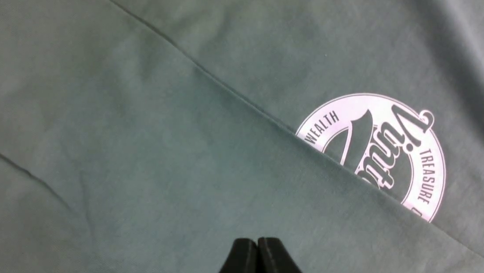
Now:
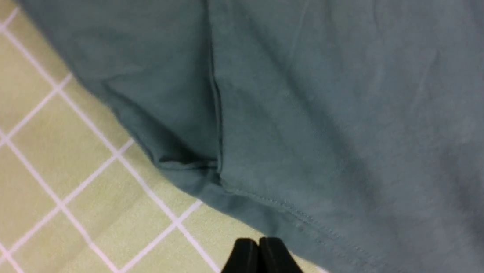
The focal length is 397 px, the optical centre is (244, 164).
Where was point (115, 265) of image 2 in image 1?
out of view
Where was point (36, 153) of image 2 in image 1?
out of view
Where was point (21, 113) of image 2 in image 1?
out of view
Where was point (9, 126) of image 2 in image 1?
out of view
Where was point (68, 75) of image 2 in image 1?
out of view
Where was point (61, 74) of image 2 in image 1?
out of view
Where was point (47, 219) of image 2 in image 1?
out of view
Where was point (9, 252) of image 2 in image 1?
out of view
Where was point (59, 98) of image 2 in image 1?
out of view
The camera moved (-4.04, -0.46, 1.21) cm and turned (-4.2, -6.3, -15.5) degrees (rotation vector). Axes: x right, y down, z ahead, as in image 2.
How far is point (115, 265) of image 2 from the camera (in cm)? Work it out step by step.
Same point in image 1: out of view, so can't triangulate
Estimated depth ≈ 20.6 cm
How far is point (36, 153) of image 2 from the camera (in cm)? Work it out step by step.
Same point in image 1: out of view, so can't triangulate
Estimated depth ≈ 21.4 cm
